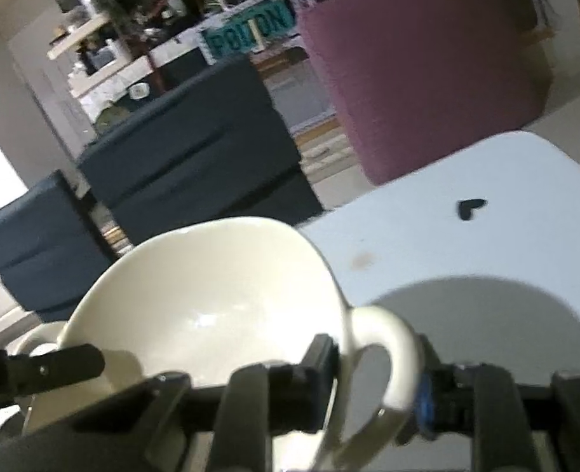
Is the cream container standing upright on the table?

No, it is tilted over on its side.

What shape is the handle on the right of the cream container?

It is a rounded loop.

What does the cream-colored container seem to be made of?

Glazed ceramic or smooth plastic

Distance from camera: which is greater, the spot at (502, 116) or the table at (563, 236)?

The spot at (502, 116)

